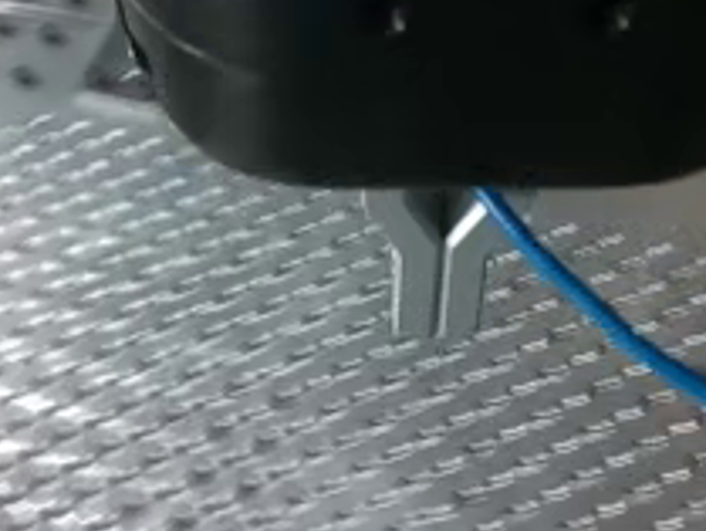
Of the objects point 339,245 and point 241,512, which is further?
point 339,245

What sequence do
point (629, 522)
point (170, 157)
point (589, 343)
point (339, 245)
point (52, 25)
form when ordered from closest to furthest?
1. point (629, 522)
2. point (589, 343)
3. point (339, 245)
4. point (170, 157)
5. point (52, 25)

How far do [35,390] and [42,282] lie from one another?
0.053 metres

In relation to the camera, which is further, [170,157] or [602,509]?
[170,157]

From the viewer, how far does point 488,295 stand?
429 mm

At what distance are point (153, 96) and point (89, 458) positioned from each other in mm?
187

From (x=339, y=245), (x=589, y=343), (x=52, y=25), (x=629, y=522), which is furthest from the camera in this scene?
(x=52, y=25)

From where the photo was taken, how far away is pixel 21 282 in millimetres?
456

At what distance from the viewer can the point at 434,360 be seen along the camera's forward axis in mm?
415

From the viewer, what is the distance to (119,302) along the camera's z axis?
0.445 meters

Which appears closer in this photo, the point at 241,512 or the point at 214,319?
the point at 241,512

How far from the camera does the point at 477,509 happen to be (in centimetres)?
37.9

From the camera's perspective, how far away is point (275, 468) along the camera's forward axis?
0.394 meters

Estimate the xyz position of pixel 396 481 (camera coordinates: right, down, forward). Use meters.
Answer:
(0.017, 0.082, 0.387)

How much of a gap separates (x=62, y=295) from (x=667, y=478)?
0.262 metres

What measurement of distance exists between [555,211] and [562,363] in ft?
0.247

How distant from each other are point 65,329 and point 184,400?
0.216 ft

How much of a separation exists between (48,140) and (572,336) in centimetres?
26.8

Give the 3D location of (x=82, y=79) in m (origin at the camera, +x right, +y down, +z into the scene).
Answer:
(-0.136, -0.093, 0.518)

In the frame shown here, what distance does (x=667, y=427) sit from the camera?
389mm

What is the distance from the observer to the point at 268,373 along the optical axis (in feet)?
1.377

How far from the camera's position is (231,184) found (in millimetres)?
476

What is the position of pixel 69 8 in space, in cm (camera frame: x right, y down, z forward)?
(-15.1, -13.7, 55.2)
